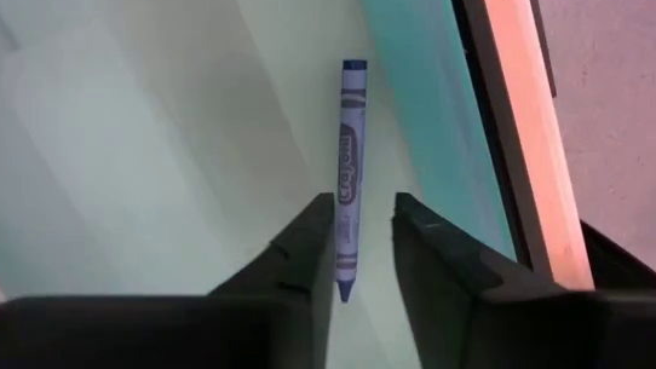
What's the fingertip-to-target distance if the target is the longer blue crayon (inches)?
2.1in

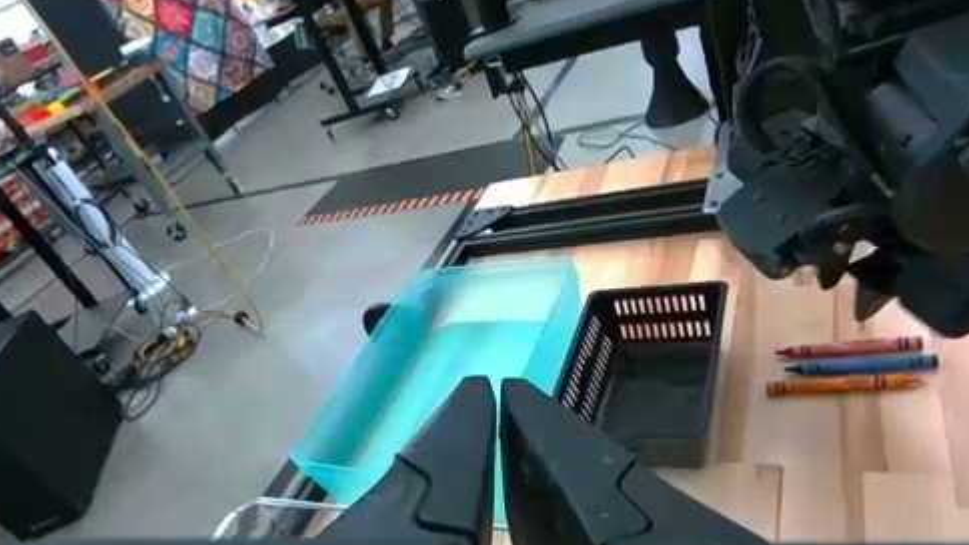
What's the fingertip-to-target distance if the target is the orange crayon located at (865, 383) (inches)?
17.0in

